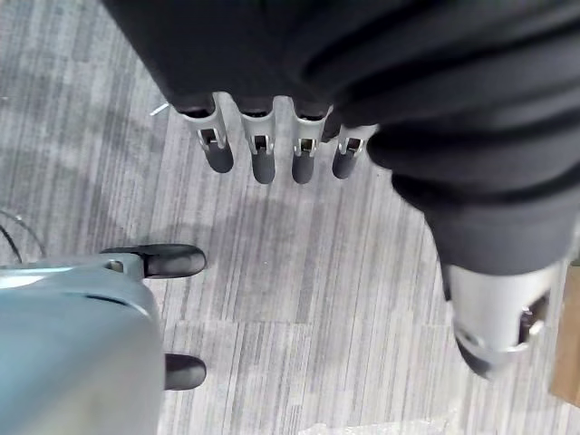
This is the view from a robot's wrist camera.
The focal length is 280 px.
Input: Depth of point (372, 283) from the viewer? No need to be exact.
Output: approximately 726 mm
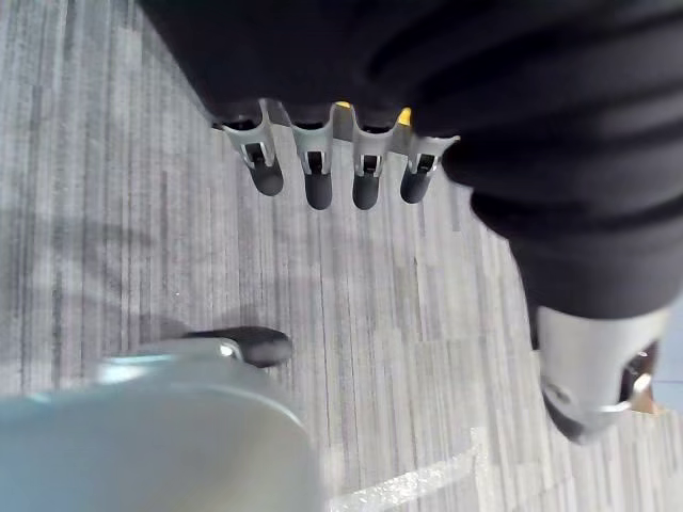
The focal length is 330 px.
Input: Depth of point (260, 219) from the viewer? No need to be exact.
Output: approximately 624 mm
